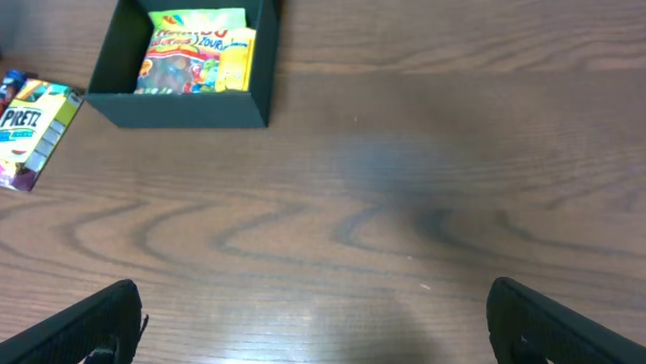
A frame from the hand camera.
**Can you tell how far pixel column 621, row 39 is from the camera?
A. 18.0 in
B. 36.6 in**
A

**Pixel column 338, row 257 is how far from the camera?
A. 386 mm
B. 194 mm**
A

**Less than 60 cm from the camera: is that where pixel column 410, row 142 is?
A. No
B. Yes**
B

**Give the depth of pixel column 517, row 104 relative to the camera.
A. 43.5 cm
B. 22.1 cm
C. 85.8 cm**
A

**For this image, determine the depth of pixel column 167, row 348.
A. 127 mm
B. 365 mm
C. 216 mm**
B

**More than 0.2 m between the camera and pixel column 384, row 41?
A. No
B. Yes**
B

